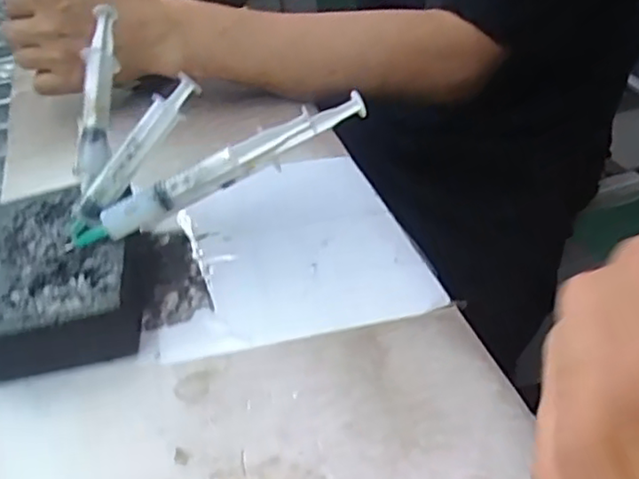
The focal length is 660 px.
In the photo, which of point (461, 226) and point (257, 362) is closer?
point (257, 362)

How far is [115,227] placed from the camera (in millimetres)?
359

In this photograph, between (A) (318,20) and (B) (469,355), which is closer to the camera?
(B) (469,355)

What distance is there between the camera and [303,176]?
46.1 centimetres

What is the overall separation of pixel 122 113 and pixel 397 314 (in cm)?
35.0

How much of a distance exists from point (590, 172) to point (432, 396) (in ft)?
2.011

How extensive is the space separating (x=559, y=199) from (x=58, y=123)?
578 millimetres

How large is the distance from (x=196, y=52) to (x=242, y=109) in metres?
0.059

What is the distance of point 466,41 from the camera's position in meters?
0.532

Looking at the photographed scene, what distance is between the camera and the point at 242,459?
0.290m

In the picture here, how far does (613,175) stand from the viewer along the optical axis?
2.913 ft

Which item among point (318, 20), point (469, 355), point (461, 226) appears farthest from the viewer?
point (461, 226)

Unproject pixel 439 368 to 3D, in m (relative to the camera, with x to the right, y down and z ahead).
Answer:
(0.058, 0.062, 0.320)

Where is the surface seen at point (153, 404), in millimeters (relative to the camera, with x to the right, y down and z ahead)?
(-79, 79, 316)

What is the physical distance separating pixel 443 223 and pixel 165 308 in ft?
1.548

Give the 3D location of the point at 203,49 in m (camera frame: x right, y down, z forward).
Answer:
(-0.092, -0.151, 0.524)

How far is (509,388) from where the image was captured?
31.0 centimetres

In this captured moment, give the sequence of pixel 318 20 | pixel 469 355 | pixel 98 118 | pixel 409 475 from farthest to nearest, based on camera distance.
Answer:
pixel 318 20 > pixel 98 118 > pixel 469 355 > pixel 409 475

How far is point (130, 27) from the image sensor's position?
0.520 m

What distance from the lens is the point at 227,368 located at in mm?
331

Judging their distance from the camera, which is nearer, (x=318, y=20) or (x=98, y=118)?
(x=98, y=118)

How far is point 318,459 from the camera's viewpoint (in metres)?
0.287

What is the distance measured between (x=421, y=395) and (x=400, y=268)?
93mm
